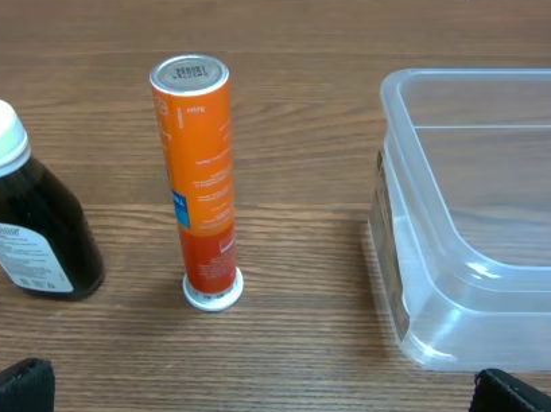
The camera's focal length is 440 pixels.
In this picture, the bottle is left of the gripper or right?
My answer: left.
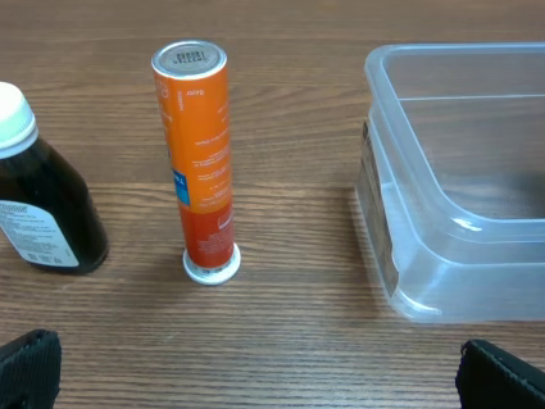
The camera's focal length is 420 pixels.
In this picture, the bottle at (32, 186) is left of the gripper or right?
My answer: left.
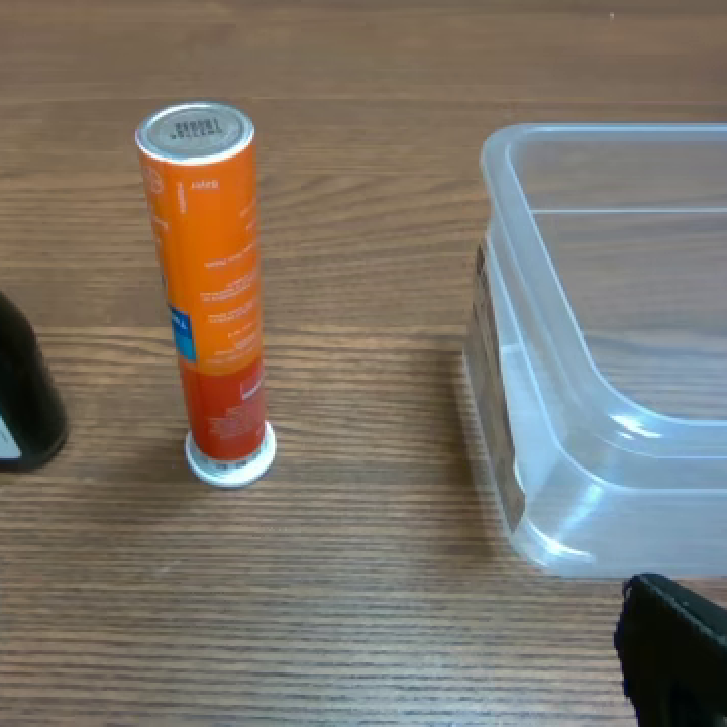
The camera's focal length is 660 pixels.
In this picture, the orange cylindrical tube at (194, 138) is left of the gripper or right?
My answer: left.
